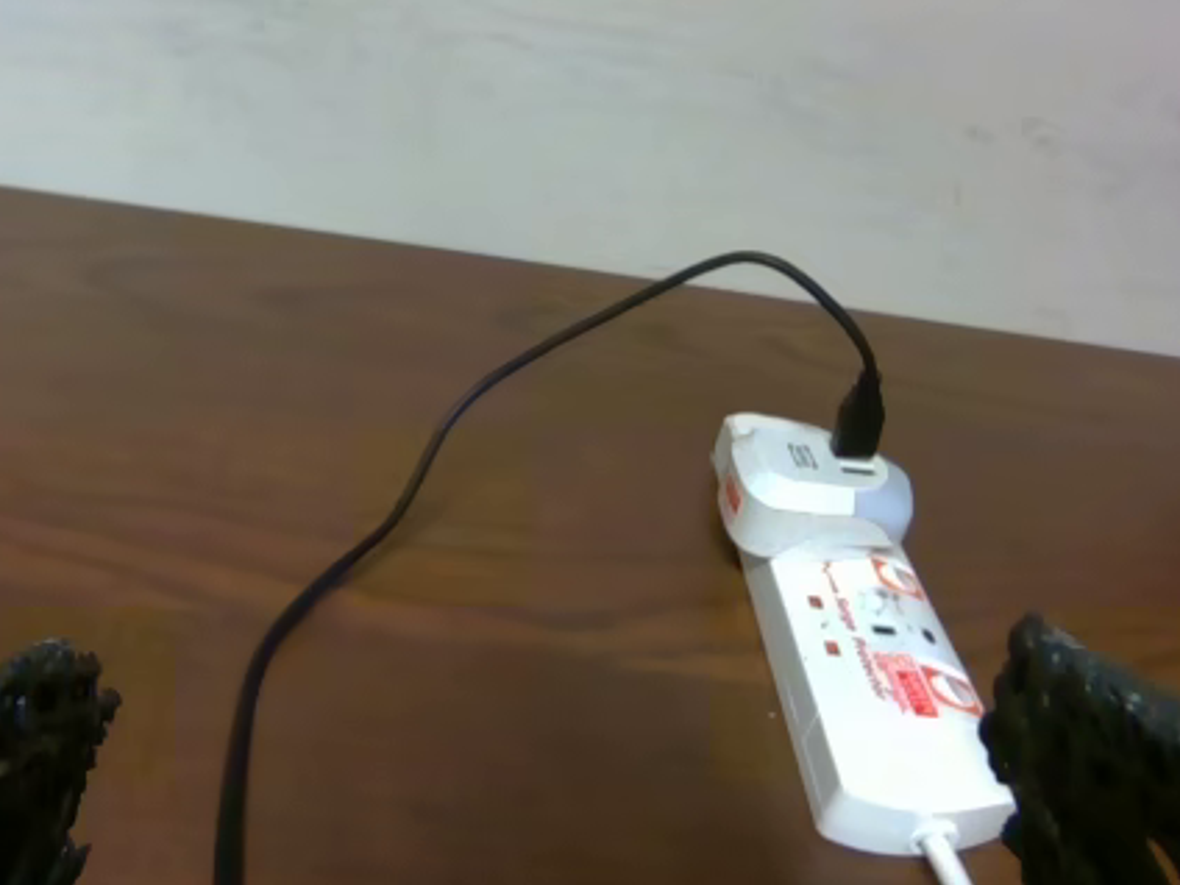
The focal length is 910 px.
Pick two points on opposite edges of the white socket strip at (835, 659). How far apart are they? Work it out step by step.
Physical size ≈ 6.3 cm
Edge pixels: (775, 679), (942, 625)
Apparent size = √((942 - 775)² + (679 - 625)²) = 176 px
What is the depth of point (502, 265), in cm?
60.8
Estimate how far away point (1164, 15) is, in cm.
53.2
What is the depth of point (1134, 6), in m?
0.53
